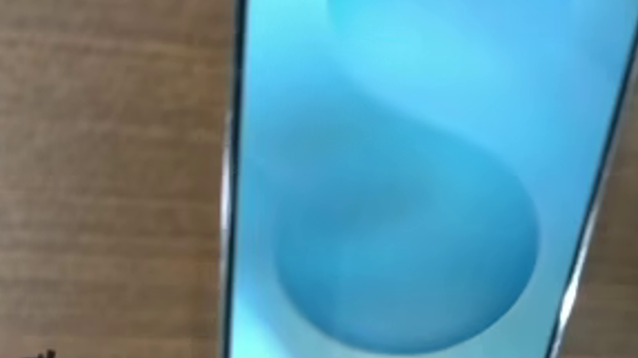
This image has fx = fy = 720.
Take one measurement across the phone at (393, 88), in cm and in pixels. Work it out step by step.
Actual size ≈ 6.9 cm
Endpoints: (235, 81), (624, 99)
Size in pixels = sqrt((624 - 235)^2 + (99 - 81)^2) = 389 px
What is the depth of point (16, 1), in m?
0.120
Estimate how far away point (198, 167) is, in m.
0.136
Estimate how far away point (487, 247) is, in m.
0.141
